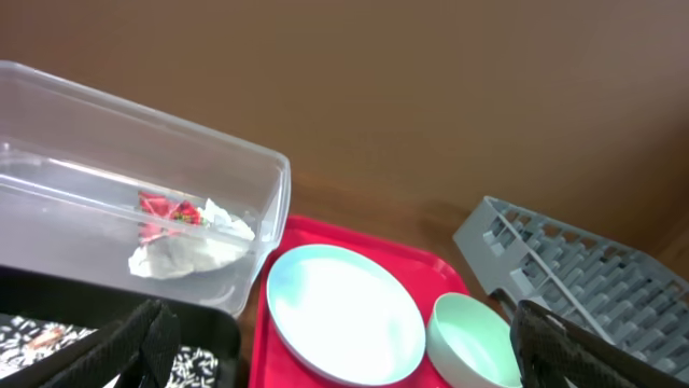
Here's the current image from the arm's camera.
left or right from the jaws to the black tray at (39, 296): Left
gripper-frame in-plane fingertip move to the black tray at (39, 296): Left 22.6 centimetres / down 10.8 centimetres
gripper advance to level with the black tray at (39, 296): 12.5 centimetres
